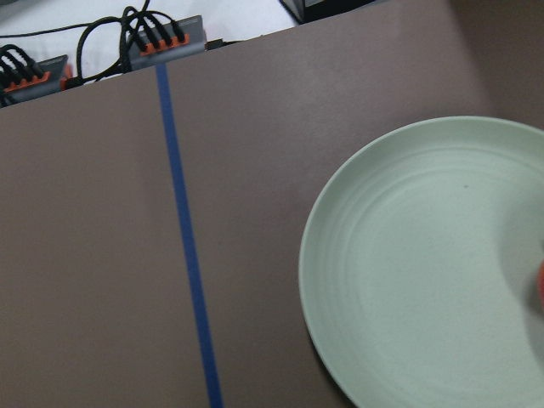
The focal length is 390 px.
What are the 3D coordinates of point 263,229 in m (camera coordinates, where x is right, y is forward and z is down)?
(-0.006, 0.309, 0.021)

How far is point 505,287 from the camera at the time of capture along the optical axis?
0.268 metres

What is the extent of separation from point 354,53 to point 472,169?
0.134 m

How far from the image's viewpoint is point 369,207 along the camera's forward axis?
11.39 inches

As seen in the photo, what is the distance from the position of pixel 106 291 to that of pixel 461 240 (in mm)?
275

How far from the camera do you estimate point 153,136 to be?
33.9 centimetres

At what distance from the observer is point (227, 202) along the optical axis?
317mm

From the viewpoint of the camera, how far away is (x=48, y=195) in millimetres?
342

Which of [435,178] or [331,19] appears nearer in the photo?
[435,178]

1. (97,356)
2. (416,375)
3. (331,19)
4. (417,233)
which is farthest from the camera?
(331,19)

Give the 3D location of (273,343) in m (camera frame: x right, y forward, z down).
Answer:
(0.001, 0.290, 0.105)

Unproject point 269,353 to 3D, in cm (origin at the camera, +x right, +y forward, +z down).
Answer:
(-0.2, 29.0, 11.1)

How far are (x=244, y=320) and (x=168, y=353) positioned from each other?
64 millimetres

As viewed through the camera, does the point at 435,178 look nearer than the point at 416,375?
No

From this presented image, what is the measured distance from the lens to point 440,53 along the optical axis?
0.317 meters

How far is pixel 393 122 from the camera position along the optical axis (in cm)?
31.1

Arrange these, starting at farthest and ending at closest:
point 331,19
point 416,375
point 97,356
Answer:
1. point 331,19
2. point 97,356
3. point 416,375

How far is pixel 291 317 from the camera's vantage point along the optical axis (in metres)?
0.292

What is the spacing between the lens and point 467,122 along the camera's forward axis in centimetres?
27.8

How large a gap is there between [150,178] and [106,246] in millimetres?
66

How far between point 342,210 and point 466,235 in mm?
90

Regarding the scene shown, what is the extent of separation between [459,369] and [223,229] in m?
0.194

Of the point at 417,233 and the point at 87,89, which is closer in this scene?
the point at 417,233
